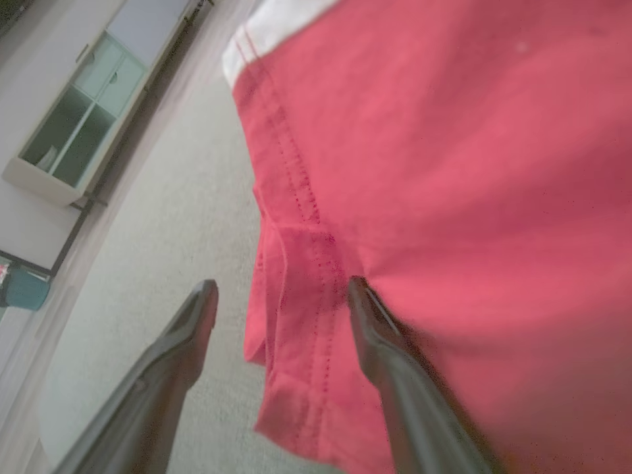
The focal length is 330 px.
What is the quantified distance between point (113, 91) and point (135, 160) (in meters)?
0.464

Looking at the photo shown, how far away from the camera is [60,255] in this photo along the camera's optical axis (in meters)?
1.834

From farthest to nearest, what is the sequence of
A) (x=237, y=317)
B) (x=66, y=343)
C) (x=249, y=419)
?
(x=66, y=343)
(x=237, y=317)
(x=249, y=419)

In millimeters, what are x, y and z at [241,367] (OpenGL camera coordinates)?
(-34, -60, -143)

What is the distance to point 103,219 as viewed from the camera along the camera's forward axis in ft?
5.786

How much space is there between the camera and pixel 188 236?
8.91 inches

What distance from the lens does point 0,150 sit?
64.17 inches

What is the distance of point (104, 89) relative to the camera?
1.882 m

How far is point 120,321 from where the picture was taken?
0.241 meters

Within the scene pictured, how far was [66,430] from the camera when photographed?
229 mm

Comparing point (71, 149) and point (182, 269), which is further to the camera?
point (71, 149)

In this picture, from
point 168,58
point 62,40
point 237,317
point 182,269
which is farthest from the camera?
point 168,58

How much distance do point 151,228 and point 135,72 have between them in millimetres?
2310

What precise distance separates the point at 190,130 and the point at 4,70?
2298 millimetres

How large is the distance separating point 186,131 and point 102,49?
2.166m

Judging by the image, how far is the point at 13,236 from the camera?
1.644m

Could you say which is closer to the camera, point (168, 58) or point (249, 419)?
point (249, 419)

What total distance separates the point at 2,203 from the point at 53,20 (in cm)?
124.5

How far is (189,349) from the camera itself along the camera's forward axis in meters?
0.071

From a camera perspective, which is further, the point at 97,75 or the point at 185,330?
the point at 97,75

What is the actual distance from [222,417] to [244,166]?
0.153 metres

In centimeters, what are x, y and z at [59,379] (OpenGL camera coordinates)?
(-25.8, -14.3, -28.5)

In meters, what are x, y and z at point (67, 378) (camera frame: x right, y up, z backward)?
(-0.237, -0.135, -0.271)
